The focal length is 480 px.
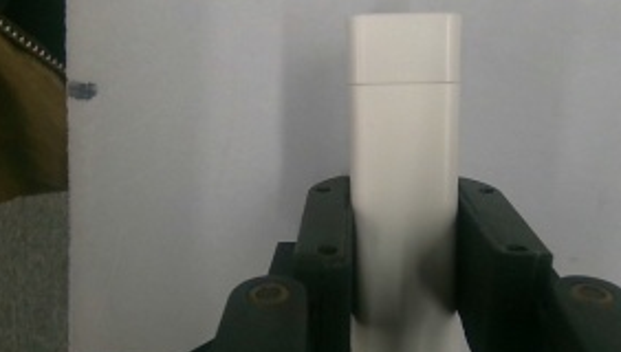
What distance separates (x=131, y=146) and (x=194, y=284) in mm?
37

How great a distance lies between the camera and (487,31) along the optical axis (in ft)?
0.35

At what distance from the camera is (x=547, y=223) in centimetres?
11.5

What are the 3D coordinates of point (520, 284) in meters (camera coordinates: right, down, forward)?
(0.031, 0.016, 0.067)

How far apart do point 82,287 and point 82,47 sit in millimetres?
58

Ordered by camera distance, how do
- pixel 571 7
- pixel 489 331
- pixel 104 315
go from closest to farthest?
pixel 489 331, pixel 571 7, pixel 104 315

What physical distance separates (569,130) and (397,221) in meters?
0.06

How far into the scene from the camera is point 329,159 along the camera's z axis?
113 millimetres

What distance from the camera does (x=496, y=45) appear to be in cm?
10.6

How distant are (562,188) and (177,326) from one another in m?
0.10

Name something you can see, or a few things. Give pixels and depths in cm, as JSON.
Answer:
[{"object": "smooth white rectangular stick", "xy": [406, 144], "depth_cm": 7.2}]

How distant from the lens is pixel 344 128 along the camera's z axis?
0.366ft

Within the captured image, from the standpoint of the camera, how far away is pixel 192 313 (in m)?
0.12

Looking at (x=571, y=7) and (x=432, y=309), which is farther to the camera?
(x=571, y=7)

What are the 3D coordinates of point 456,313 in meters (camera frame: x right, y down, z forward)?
(0.025, 0.024, 0.080)

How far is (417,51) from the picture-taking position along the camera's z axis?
0.230 feet

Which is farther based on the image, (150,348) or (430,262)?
(150,348)

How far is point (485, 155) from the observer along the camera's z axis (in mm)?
112
